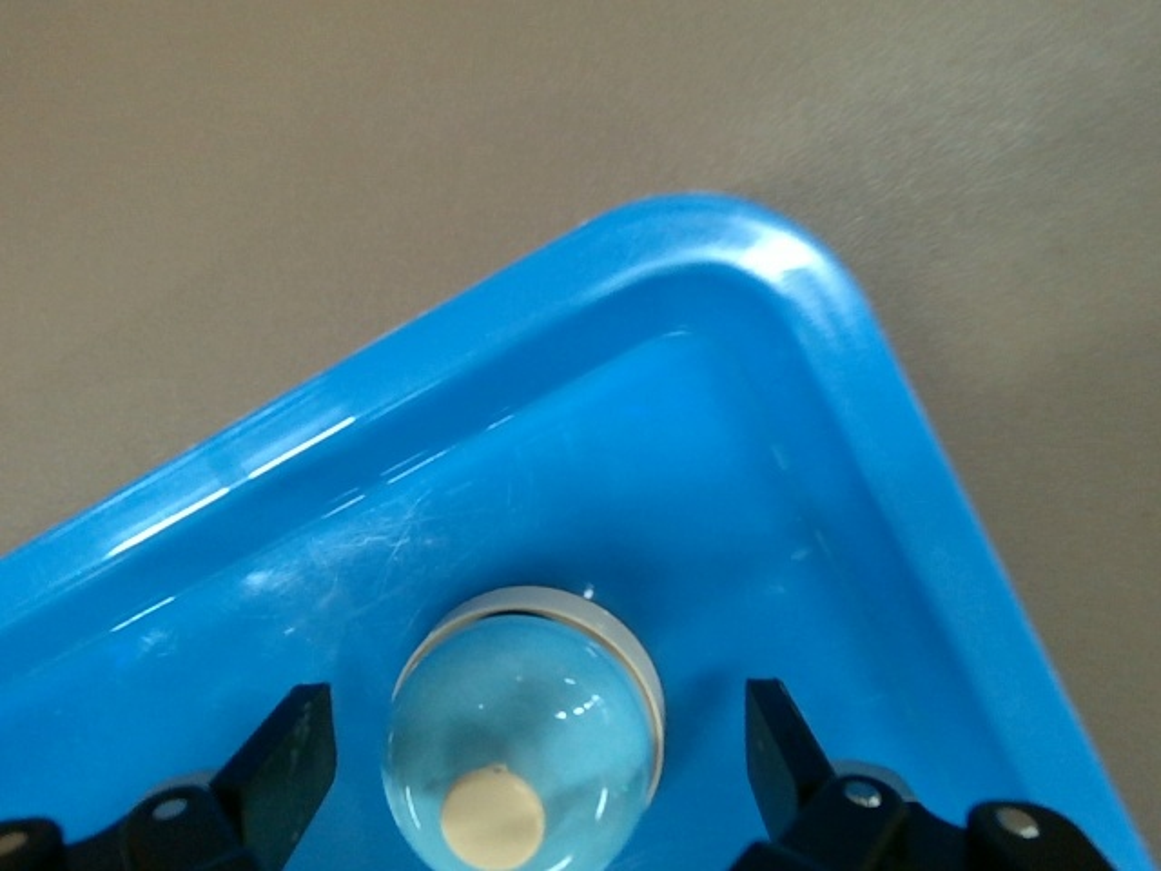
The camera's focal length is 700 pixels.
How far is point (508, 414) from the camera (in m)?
0.165
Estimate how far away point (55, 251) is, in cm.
17.9
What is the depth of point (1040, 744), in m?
0.132
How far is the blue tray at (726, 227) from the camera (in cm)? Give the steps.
True span ≈ 18.8 cm
Edges: (49, 532), (980, 532)
Apparent span = 980 - 49 = 931 px
Distance = focal length · true span / apparent span = 700 · 18.8 / 931 = 14.1 cm
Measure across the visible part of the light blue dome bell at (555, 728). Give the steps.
True span ≈ 6.0 cm
Edges: (389, 728), (664, 728)
Apparent span = 664 - 389 = 275 px
